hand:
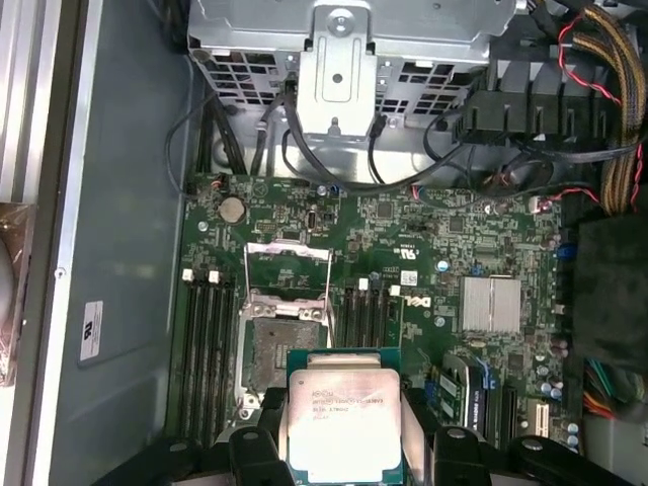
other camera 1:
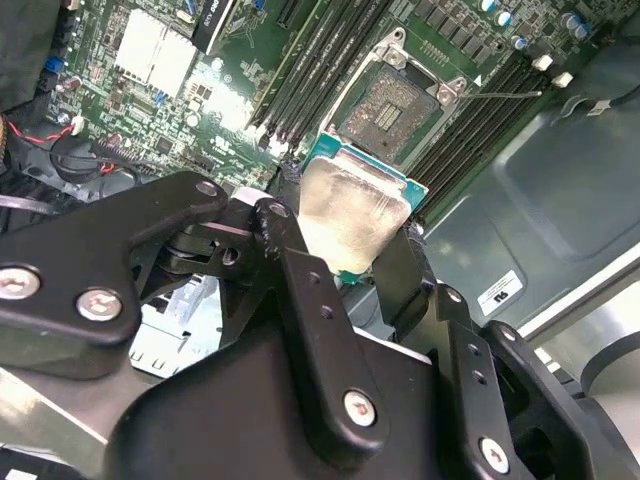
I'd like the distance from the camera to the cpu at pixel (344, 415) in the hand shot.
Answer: 152 millimetres
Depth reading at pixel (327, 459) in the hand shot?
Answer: 153 millimetres
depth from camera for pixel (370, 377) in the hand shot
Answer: 153 millimetres
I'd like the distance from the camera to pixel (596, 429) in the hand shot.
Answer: 295 millimetres
